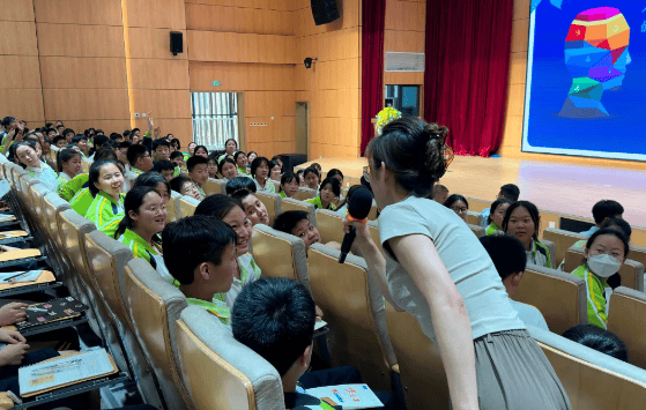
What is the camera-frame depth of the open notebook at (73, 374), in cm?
156.9
